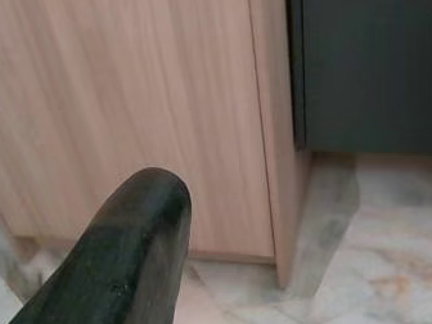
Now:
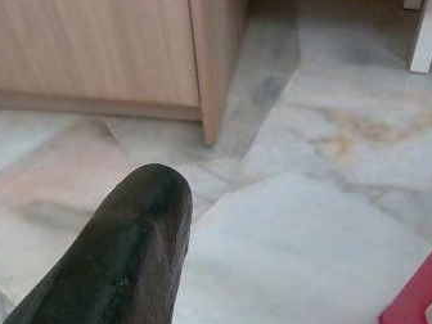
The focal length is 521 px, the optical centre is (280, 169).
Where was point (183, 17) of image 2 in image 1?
[262, 191]
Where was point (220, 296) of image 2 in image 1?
out of view
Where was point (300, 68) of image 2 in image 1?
[359, 211]
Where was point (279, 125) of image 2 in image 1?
[343, 266]
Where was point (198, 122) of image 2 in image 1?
[272, 266]
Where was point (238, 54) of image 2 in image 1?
[305, 199]
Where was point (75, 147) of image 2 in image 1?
hidden
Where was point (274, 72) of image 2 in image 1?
[336, 216]
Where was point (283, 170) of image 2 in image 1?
[347, 310]
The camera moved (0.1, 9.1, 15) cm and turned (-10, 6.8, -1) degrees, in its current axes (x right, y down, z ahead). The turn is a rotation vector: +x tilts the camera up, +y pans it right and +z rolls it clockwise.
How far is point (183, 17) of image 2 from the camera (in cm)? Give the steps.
In image 1: (262, 191)
Lens distortion: small
Corrected for the turn = (262, 191) rotated by (10, -6.8, 1) degrees = (199, 98)
Parallax in y = 98 - 17 = 81 px
Pixels from centre = 98 - 169 = -71 px
Depth = (focal length × move down - pixels from centre × move ahead) / parallax = (521 × 9.1 - (-71) × 15) / 81 = (4741.1 - (-1065)) / 81 = 5806.1 / 81 = 71.7 cm
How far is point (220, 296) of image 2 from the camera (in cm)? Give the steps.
In image 1: out of view, so can't triangulate
Depth by eye ≈ 70.8 cm
